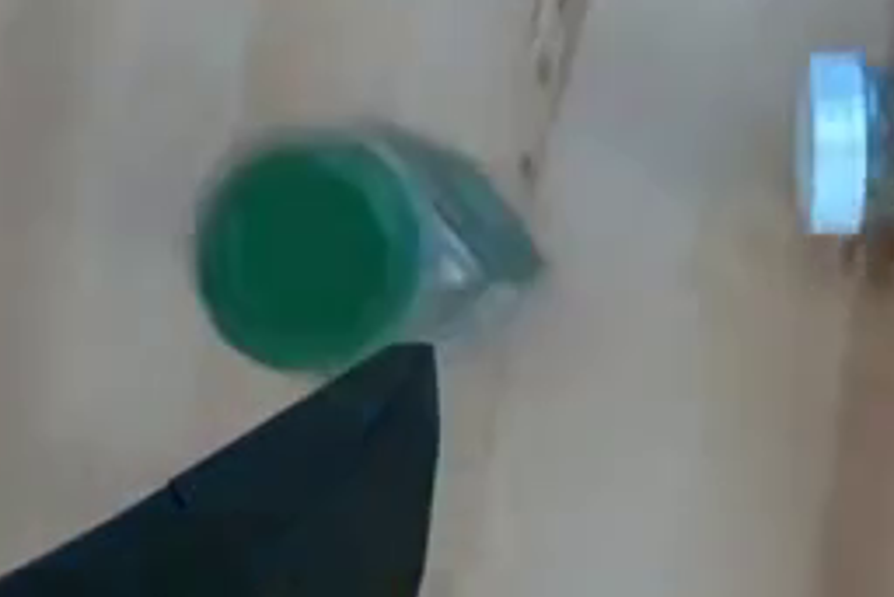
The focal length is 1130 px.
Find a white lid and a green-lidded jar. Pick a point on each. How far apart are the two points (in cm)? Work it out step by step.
White lid: pixel (839, 99), depth ≈ 26.0 cm
Green-lidded jar: pixel (364, 242), depth ≈ 20.4 cm
Offset in the image plane ≈ 10.2 cm
Depth offset = 26.0 − 20.4 = 5.6 cm
Total distance = √(offset in the image plane² + depth offset²) = √(10.2² + 5.6²) = 11.6 cm
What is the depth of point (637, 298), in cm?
30.6
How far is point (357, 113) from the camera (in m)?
0.318
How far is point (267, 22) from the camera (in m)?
0.322
